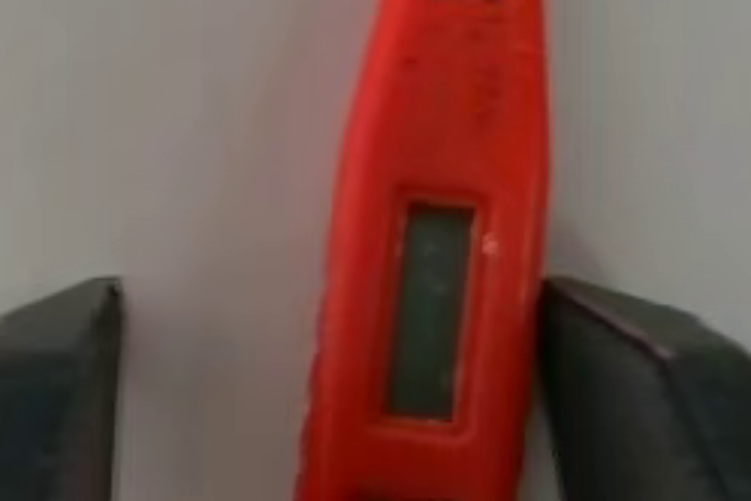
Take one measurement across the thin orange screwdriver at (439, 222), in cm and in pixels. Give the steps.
True size ≈ 1.6 cm
Opposite edges: (334, 211), (544, 234)
Apparent size = √((544 - 334)² + (234 - 211)²) = 211 px
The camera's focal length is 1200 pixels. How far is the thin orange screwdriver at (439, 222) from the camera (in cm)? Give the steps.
Distance from the camera = focal length · true size / apparent size = 1200 · 1.6 / 211 = 9.1 cm
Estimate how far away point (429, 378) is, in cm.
9.0
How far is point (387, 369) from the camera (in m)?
0.090
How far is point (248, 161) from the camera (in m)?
0.101
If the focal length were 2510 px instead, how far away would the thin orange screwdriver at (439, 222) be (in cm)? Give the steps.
Distance from the camera = focal length · true size / apparent size = 2510 · 1.6 / 211 = 19.0 cm
